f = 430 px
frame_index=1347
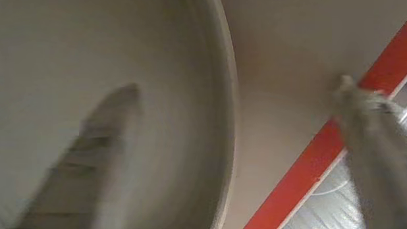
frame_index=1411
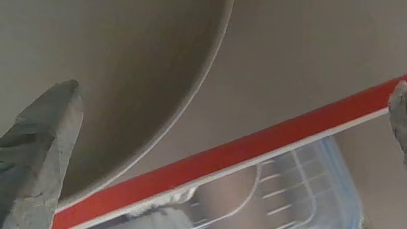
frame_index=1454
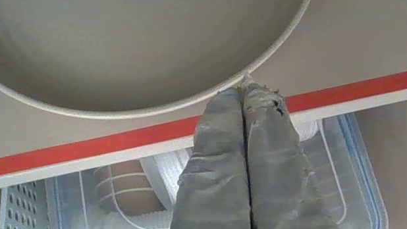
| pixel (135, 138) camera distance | 8 inches |
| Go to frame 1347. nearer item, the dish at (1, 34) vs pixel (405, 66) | pixel (405, 66) |
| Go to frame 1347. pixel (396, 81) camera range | 5 inches |
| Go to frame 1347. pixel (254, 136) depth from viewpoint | 6 inches |
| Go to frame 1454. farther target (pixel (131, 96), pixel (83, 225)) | pixel (83, 225) |
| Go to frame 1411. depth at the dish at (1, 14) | 8 inches |
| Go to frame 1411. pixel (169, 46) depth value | 7 inches |
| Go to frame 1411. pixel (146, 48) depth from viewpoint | 7 inches |
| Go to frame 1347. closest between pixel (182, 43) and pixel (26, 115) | pixel (182, 43) |
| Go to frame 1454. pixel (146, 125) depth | 9 inches |
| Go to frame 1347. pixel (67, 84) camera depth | 6 inches |
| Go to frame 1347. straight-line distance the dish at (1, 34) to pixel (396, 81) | 6 inches |
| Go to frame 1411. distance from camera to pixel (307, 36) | 7 inches |
